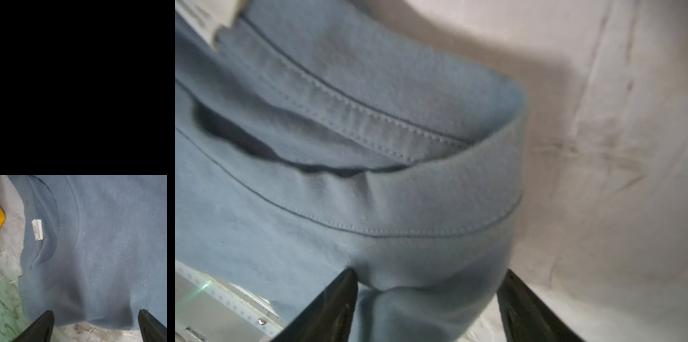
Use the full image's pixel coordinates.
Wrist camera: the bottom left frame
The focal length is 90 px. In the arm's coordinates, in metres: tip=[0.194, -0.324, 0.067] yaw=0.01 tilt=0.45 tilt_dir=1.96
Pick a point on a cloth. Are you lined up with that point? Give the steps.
Cloth: pixel (109, 247)
Going straight down, the gripper lands at: (100, 301)
Offset right in the picture ≈ 0.011 m
Offset up in the picture ≈ 0.065 m
Picture right, in the arm's axes = (cos(yaw), sin(yaw)) = (cos(0.01), sin(0.01)) = (1.000, 0.010)
Picture up, in the arm's axes = (-sin(yaw), cos(yaw)) = (-0.010, 1.000)
Move = offset right · picture right + offset up · picture up = 0.011 · (1.000, 0.010) + 0.065 · (-0.010, 1.000) = (0.010, 0.065) m
New position = tip + move = (0.194, -0.324) + (0.010, 0.065) = (0.204, -0.259) m
Length of the move = √(0.010² + 0.065²) = 0.066 m
Lined up (within 0.02 m)? 0.066 ≥ 0.02, so no
